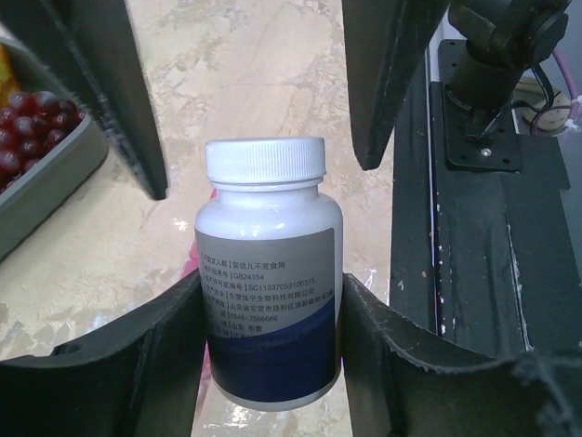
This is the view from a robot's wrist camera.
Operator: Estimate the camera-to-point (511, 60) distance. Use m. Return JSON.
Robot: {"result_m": 0.308}
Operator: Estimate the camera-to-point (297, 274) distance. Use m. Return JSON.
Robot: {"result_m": 0.106}
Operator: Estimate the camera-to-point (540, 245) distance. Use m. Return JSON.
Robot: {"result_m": 0.308}
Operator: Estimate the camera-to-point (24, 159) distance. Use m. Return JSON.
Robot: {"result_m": 0.333}
